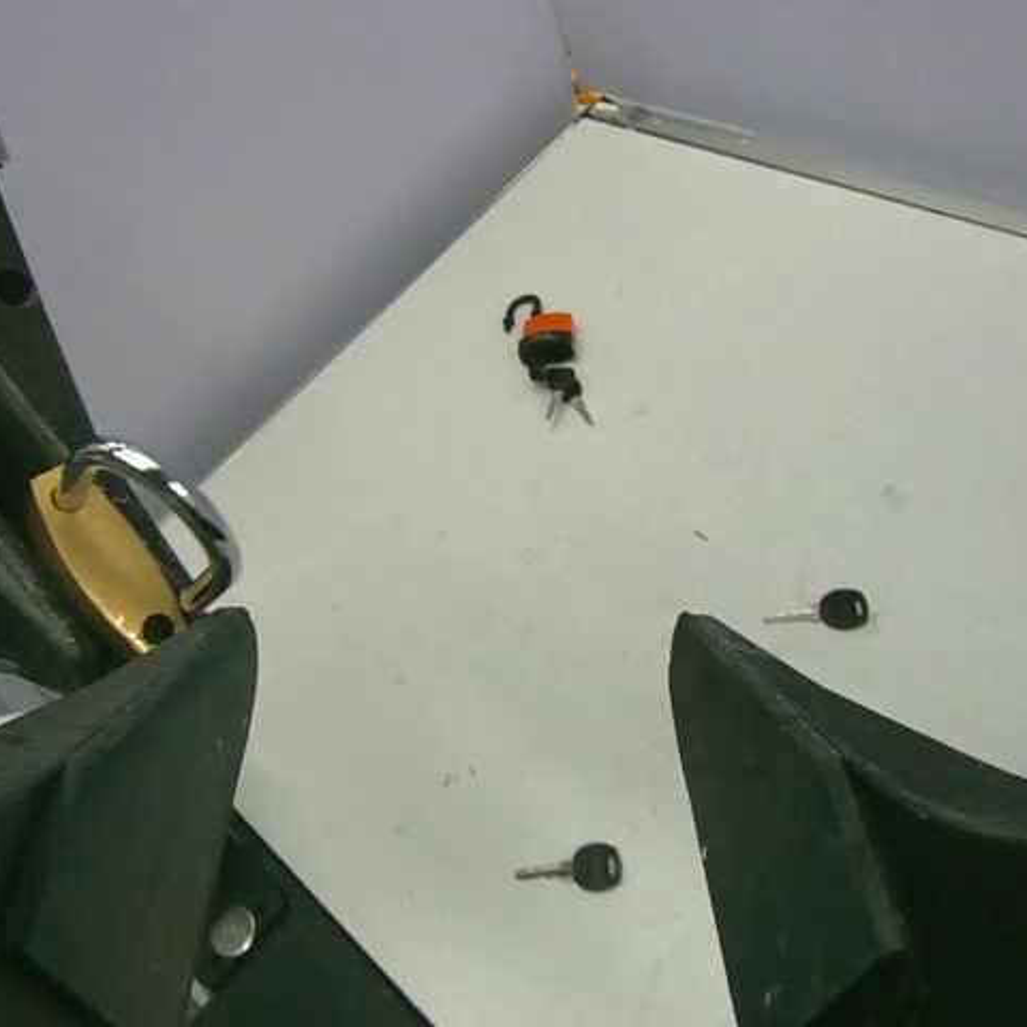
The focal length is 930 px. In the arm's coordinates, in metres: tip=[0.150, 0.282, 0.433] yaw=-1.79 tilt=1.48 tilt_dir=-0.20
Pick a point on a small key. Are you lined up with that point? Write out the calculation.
Small key: at (595, 867)
Where the gripper would land if it went straight down: (700, 990)
Error right in the picture: about -0.051 m
Error up in the picture: about 0.067 m
Picture right, in the arm's axes = (cos(yaw), sin(yaw)) = (cos(-1.79), sin(-1.79)) = (-0.217, -0.976)
Picture up, in the arm's axes = (-sin(yaw), cos(yaw)) = (0.976, -0.217)
Move = error right * picture right + error up * picture up = -0.051 * (-0.217, -0.976) + 0.067 * (0.976, -0.217) = (0.076, 0.035) m
Goal = tip + move = (0.150, 0.282) + (0.076, 0.035) = (0.226, 0.317) m
Distance to move = sqrt(0.076^2 + 0.035^2) = 0.084 m
Lined up (within 0.02 m)? 0.084 >= 0.02, so no
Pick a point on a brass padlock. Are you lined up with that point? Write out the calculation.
Brass padlock: at (110, 568)
Where the gripper would land if it went straight down: (700, 990)
Error right in the picture: about -0.055 m
Error up in the picture: about 0.009 m
Picture right, in the arm's axes = (cos(yaw), sin(yaw)) = (cos(-1.79), sin(-1.79)) = (-0.217, -0.976)
Picture up, in the arm's axes = (-sin(yaw), cos(yaw)) = (0.976, -0.217)
Move = error right * picture right + error up * picture up = -0.055 * (-0.217, -0.976) + 0.009 * (0.976, -0.217) = (0.021, 0.052) m
Goal = tip + move = (0.150, 0.282) + (0.021, 0.052) = (0.171, 0.334) m
Distance to move = sqrt(0.021^2 + 0.052^2) = 0.056 m
Lined up (within 0.02 m)? 0.056 >= 0.02, so no
